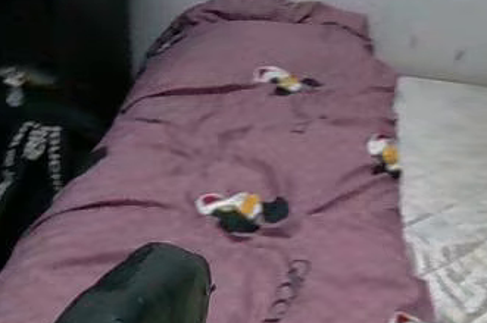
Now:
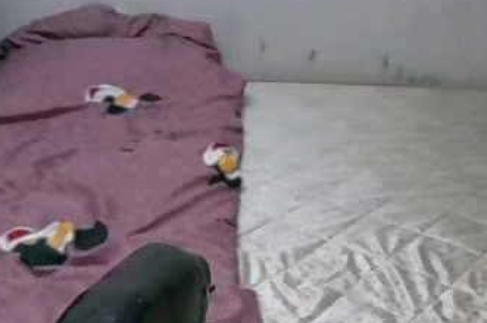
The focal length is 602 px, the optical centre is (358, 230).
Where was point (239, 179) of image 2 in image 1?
[399, 171]
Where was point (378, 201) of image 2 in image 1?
out of view
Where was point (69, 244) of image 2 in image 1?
[259, 215]
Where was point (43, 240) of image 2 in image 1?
[235, 208]
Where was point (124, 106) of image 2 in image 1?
[288, 88]
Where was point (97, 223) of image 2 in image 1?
[278, 199]
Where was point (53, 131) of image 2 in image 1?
[229, 106]
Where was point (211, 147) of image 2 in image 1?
[374, 137]
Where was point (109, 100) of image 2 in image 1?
[275, 82]
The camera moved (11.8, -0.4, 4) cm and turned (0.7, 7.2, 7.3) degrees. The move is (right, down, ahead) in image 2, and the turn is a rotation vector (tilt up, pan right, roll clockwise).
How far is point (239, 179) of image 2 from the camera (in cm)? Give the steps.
Same point in image 1: (399, 171)
Lens distortion: small
Without the rotation = (399, 171) rotated by (-0.7, -7.2, -7.3) degrees = (316, 178)
Shift in x = 316 − 239 = 77 px
Pixels from centre = 316 − 358 = -42 px
Depth = (focal length × move right − pixels from centre × move ahead) ÷ shift = (602 × 11.8 − (-42) × 4) ÷ 77 = (7103.6 − (-168)) ÷ 77 = 7271.6 ÷ 77 = 94.4 cm
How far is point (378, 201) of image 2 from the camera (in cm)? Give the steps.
Same point in image 1: out of view, so can't triangulate
Depth ≈ 94.5 cm
